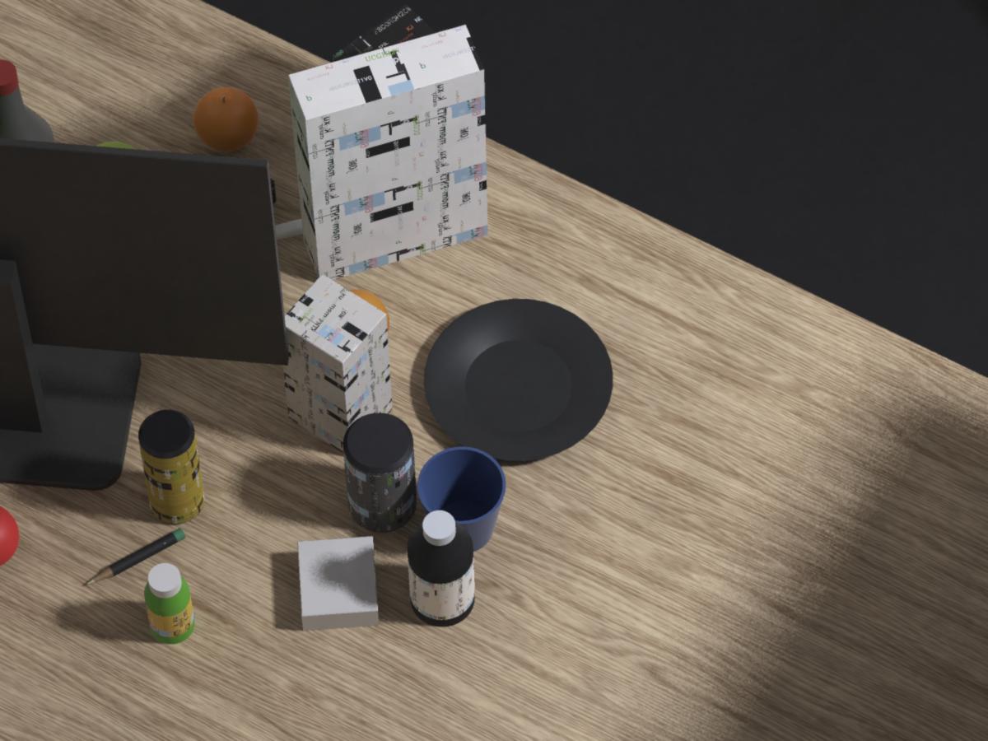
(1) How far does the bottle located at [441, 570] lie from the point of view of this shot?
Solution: Close to 3.79 meters.
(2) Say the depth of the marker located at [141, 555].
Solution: The camera is 3.91 meters from the marker located at [141, 555].
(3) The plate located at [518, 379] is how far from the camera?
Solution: Maybe 4.01 meters.
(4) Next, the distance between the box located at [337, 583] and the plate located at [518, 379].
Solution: 0.29 meters
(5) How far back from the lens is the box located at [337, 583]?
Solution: 3.87 meters.
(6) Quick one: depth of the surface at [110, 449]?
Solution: 3.97 meters or so.
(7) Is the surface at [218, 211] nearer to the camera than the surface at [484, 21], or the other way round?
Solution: It looks like the surface at [218, 211] is nearer.
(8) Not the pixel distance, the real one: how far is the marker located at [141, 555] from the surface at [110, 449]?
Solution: I get 0.12 meters.
